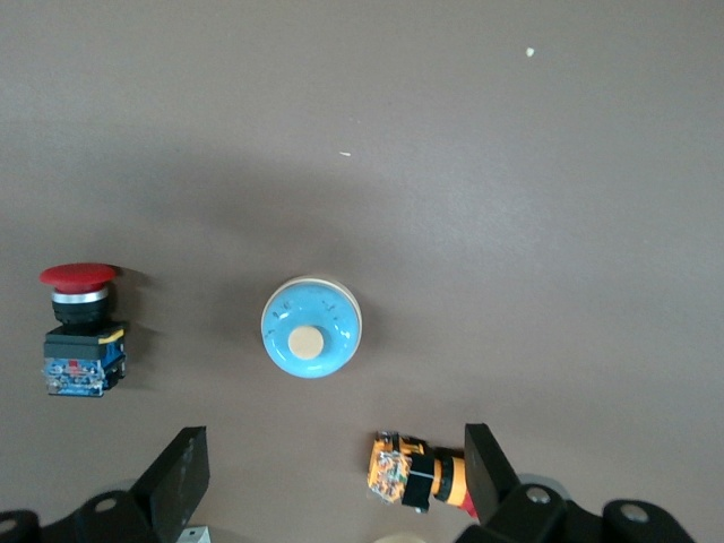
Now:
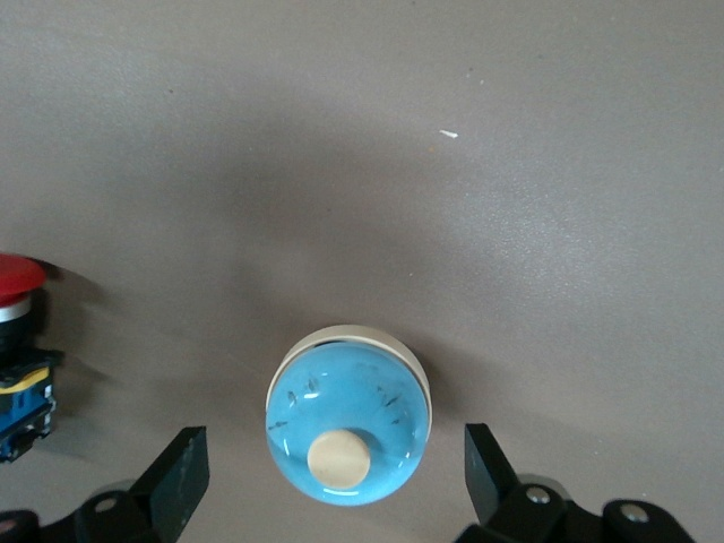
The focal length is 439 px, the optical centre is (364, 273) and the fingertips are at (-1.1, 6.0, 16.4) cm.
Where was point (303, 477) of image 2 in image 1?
[287, 356]
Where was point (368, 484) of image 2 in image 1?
[326, 356]
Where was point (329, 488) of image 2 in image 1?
[303, 357]
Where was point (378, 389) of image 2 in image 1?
[322, 302]
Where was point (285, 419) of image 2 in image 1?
[273, 328]
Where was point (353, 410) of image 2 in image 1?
[310, 315]
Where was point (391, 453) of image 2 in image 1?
[337, 338]
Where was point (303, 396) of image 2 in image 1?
[282, 314]
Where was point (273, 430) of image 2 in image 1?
[267, 337]
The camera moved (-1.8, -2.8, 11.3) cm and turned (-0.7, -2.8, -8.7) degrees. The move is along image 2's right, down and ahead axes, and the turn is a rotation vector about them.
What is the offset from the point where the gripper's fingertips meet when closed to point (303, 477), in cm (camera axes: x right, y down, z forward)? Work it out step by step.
Same point in image 1: (287, 356)
Lens distortion: small
Without the rotation = (287, 356) rotated by (0.7, 2.8, 8.7) degrees = (298, 339)
Parallax in y = 339 − 477 = -138 px
Pixels from centre = 339 − 273 = 66 px
Depth = (focal length × move down − pixels from centre × move ahead) ÷ parallax = (439 × (-2.8) − 66 × 11.3) ÷ (-138) = (-1229.2 − 745.8) ÷ (-138) = -1975 ÷ (-138) = 14.3 cm
Right of the camera = (x − centre x) × depth ÷ focal length = (303 − 364) × 14.3 ÷ 439 = -2.0 cm
Down from the camera = (y − centre y) × depth ÷ focal length = (477 − 273) × 14.3 ÷ 439 = 6.6 cm
From the fingertips = (right, down, depth) − fingertips = (-2.0, 6.6, 14.3) − (-1.1, 6.0, 16.4) = (-0.9, 0.6, -2.1) cm
Would closing now pinch that exact spot? yes
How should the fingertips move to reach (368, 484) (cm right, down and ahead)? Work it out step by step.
Same point in image 1: (326, 356)
Lens distortion: small
Without the rotation = (326, 356) rotated by (0.7, 2.8, 8.7) degrees = (336, 345)
Parallax in y = 345 − 484 = -139 px
Pixels from centre = 345 − 273 = 72 px
Depth = (focal length × move down − pixels from centre × move ahead) ÷ parallax = (439 × (-2.8) − 72 × 11.3) ÷ (-139) = (-1229.2 − 813.6) ÷ (-139) = -2042.8 ÷ (-139) = 14.7 cm
Right of the camera = (x − centre x) × depth ÷ focal length = (368 − 364) × 14.7 ÷ 439 = 0.1 cm
Down from the camera = (y − centre y) × depth ÷ focal length = (484 − 273) × 14.7 ÷ 439 = 7.1 cm
From the fingertips = (right, down, depth) − fingertips = (0.1, 7.1, 14.7) − (-1.1, 6.0, 16.4) = (1.2, 1.1, -1.7) cm
Would closing now pinch that exact spot? yes
